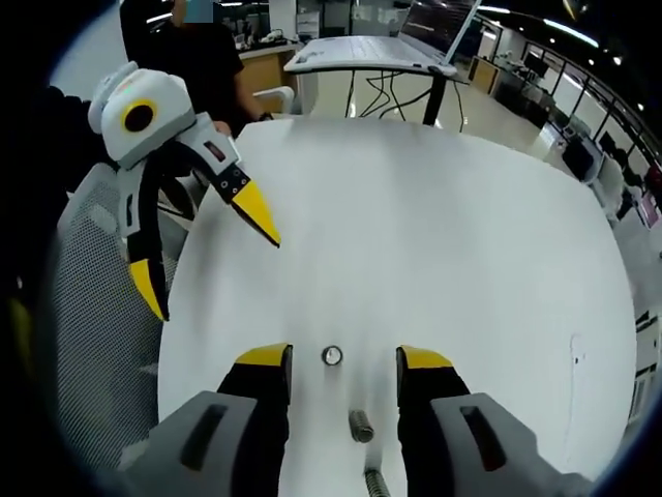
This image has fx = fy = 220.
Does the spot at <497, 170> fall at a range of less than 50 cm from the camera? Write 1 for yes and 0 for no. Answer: 1
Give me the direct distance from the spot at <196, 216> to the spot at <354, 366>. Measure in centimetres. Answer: 28.1 cm
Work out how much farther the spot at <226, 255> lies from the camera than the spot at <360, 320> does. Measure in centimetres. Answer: 3.2 cm
